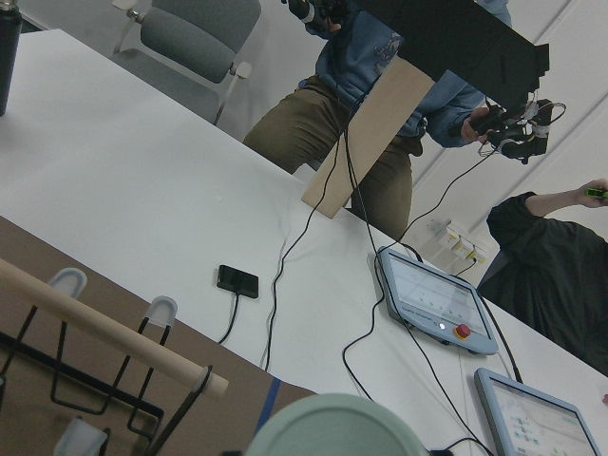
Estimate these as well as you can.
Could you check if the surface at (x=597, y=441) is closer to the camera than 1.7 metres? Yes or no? Yes.
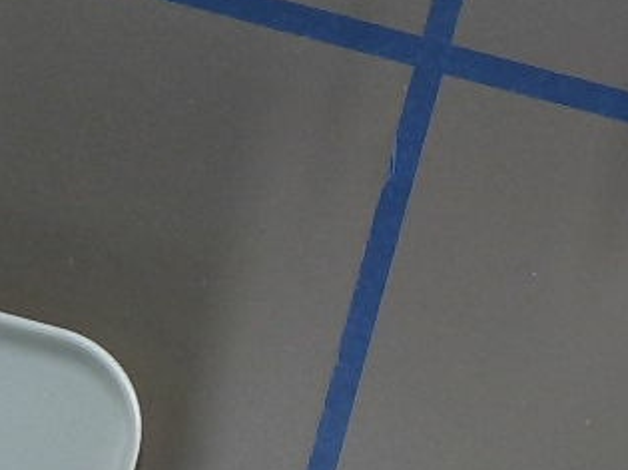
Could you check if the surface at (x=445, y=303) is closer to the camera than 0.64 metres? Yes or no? Yes.
